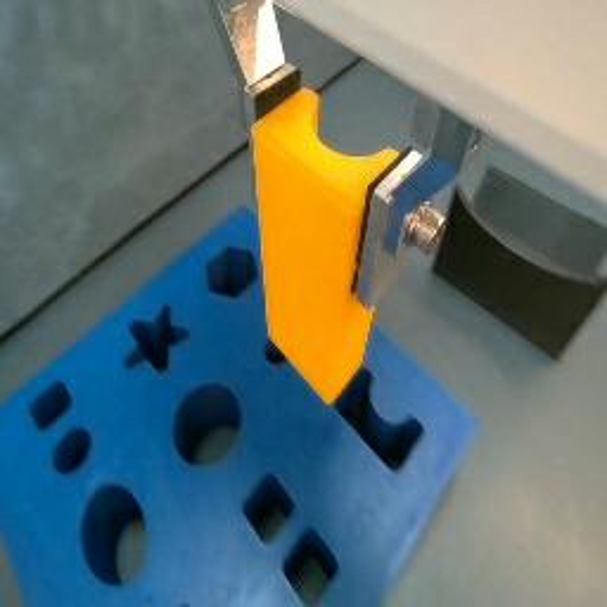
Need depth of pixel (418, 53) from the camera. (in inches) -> Approximately 2.8 inches.
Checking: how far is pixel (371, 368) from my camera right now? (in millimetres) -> Approximately 248 millimetres.
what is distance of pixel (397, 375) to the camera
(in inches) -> Approximately 9.6 inches.
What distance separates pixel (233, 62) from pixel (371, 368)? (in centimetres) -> Approximately 16.9 centimetres.
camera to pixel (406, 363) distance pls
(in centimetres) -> Approximately 24.9 centimetres.
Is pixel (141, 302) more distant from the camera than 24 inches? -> No.
